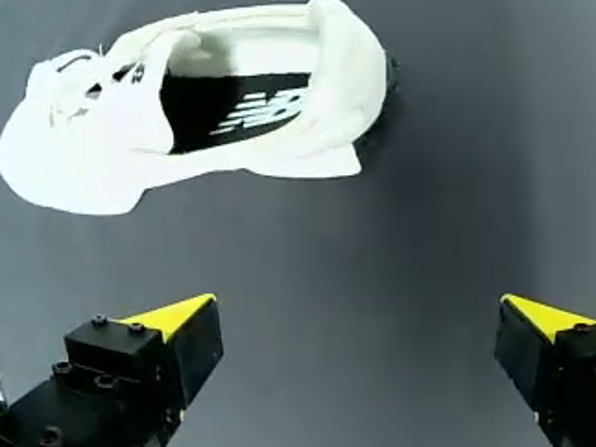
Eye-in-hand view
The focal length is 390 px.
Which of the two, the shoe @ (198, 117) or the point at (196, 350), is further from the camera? shoe @ (198, 117)
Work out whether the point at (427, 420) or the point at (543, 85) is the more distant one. point at (427, 420)
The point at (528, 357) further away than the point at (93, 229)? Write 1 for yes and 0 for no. 0
